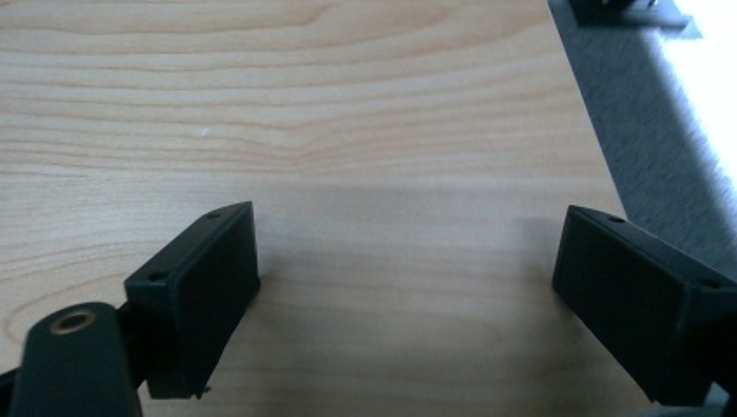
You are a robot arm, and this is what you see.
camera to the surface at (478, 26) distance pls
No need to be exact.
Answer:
15 centimeters
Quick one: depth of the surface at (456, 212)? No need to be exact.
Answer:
11 centimeters
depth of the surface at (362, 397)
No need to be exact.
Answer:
9 centimeters
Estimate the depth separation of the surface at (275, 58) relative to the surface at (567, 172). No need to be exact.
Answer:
2 centimeters
